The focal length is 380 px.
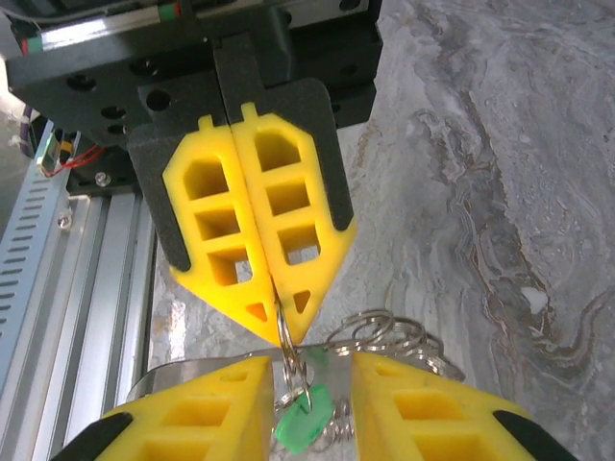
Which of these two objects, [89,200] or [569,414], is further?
[89,200]

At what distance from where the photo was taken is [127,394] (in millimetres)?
254

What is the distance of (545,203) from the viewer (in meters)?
0.33

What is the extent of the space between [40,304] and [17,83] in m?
0.26

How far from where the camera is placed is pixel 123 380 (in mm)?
260

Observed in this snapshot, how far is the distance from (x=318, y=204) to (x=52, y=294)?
29.1cm

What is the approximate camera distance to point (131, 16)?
0.10 m

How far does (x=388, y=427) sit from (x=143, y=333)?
0.860 feet

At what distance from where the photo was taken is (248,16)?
9.5 centimetres

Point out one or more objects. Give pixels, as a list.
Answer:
- green-tagged key (302,426)

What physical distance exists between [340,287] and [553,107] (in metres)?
0.32

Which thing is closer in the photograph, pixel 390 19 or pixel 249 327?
pixel 249 327

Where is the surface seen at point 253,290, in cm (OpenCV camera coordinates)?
(-1.5, 1.6, 10.0)

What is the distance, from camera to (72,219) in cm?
33.4

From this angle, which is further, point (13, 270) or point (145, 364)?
point (13, 270)

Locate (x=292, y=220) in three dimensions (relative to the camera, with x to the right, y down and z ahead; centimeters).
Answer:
(-0.4, -0.3, 9.8)

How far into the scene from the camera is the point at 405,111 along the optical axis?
40.5 cm

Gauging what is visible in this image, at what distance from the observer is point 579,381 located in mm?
252
